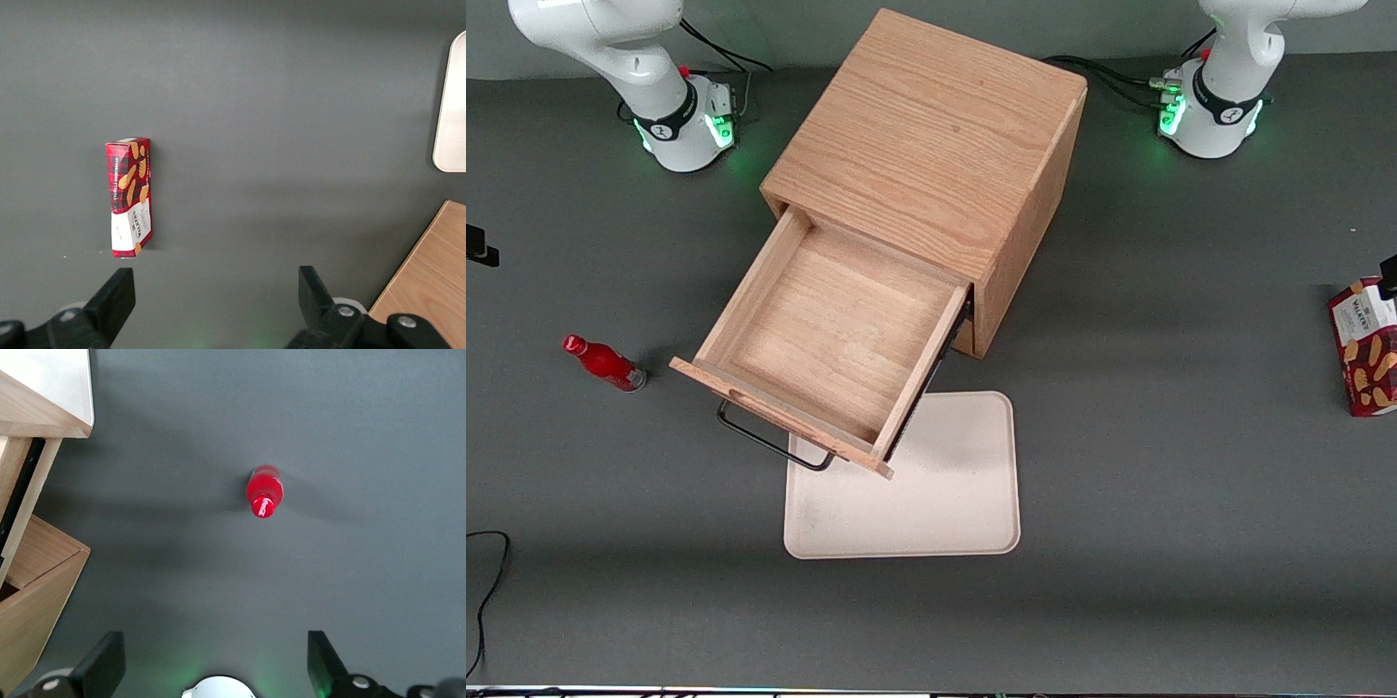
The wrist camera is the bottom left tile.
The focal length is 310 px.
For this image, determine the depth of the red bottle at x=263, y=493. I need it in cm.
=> Maybe 37.9 cm.
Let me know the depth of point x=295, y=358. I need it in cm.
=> Its depth is about 48.4 cm.
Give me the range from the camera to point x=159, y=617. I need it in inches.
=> Point x=159, y=617 sits about 26.0 in away.
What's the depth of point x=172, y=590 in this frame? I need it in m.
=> The depth is 0.636 m.
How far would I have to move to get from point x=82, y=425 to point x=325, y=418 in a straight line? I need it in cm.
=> approx 36.0 cm
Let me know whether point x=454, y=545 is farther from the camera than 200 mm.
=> Yes.
